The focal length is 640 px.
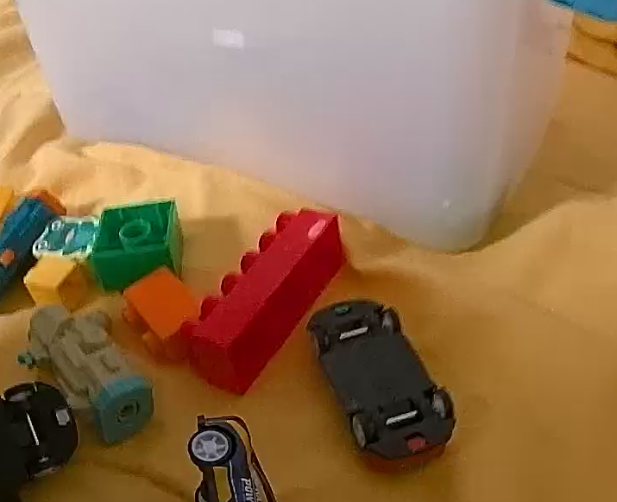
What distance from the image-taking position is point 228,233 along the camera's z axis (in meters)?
0.26

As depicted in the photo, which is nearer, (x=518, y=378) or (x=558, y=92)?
(x=518, y=378)

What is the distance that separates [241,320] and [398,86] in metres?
0.09

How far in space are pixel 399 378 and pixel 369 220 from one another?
83 millimetres

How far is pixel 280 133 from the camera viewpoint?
0.25 metres

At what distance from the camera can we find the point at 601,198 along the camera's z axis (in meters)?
0.26

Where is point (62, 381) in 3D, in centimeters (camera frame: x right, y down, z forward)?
(-8.3, 4.2, 20.3)

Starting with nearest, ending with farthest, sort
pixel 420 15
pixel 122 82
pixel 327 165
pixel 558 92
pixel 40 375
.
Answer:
pixel 420 15, pixel 40 375, pixel 327 165, pixel 122 82, pixel 558 92

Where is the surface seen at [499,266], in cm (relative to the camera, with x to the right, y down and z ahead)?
(7.2, 0.4, 23.6)

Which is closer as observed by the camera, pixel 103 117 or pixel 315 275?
pixel 315 275

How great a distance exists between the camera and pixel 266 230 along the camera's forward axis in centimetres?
25.7

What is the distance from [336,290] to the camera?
0.23 meters

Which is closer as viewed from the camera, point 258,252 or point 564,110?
point 258,252

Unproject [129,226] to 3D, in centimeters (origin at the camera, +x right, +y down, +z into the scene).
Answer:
(-7.0, -1.1, 24.7)

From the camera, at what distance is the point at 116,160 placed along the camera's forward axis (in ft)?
1.00

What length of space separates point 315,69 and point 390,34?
3.5 cm

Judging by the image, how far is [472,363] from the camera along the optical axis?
0.666ft

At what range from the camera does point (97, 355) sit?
0.20 meters

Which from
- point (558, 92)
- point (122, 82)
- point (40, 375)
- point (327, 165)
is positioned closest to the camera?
point (40, 375)

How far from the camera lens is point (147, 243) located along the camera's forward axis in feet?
0.79

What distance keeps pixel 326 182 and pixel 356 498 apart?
0.424 feet

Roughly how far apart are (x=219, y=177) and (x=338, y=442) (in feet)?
0.45

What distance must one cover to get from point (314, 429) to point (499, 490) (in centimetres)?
5.9
